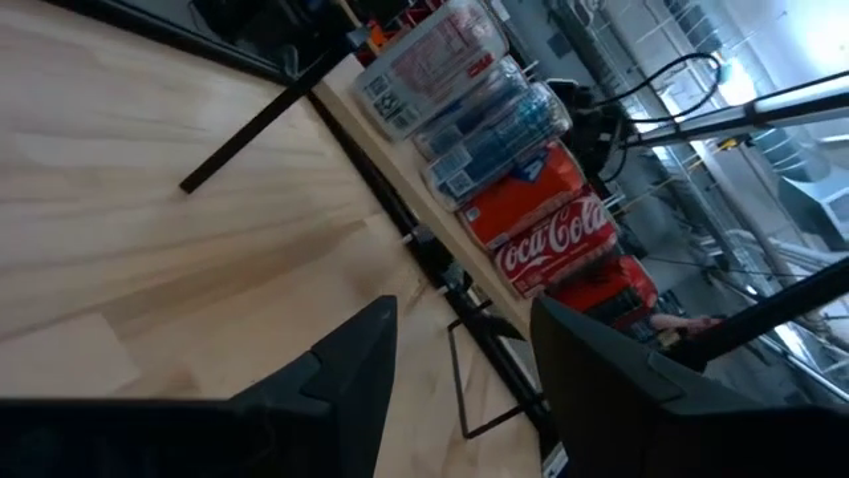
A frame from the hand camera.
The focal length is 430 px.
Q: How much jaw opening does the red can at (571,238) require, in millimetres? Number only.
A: 59
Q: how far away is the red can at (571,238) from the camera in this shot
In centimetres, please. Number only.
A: 41.7
